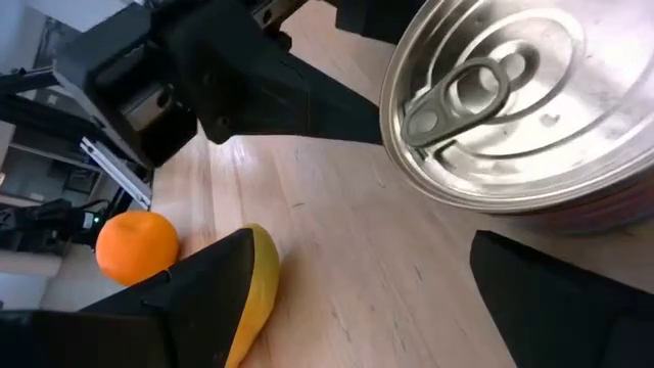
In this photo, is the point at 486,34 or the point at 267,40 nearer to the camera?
the point at 486,34

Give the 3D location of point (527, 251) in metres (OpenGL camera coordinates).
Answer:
(0.051, -0.017, -0.085)

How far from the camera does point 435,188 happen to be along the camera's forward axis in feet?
0.316

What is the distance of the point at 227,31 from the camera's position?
0.403 ft

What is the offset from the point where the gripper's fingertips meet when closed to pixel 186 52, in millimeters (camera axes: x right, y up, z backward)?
(-62, 68, -11)

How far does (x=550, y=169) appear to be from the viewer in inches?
3.14

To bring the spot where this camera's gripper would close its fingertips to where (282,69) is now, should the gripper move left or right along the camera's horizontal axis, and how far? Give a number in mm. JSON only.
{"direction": "left", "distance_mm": 28}

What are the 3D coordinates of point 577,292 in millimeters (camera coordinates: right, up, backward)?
(49, -21, -65)

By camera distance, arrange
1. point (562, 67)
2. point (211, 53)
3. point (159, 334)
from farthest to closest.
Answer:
point (211, 53), point (562, 67), point (159, 334)

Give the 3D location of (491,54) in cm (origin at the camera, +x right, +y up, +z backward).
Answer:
(5.0, 4.1, -10.2)

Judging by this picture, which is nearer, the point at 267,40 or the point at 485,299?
the point at 485,299

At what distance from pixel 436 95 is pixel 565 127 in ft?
0.124

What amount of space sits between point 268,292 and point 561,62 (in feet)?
0.502

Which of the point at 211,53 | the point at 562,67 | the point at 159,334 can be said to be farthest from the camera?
the point at 211,53

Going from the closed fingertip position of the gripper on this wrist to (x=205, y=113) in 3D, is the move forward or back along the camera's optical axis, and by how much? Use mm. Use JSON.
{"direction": "forward", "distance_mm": 33}

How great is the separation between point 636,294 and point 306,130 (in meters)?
0.113

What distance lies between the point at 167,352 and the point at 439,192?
7.6 cm

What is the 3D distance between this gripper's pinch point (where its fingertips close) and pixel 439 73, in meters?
0.063

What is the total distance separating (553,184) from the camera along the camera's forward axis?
0.078 m

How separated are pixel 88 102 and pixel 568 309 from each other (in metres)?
0.164

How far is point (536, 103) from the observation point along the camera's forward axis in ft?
0.286

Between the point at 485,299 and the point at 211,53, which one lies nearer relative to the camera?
the point at 485,299

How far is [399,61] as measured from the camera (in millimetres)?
116

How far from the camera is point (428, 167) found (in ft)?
0.334

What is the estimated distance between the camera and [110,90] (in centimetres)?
12.7

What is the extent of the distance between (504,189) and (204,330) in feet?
0.263

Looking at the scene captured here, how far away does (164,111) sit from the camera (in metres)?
0.149
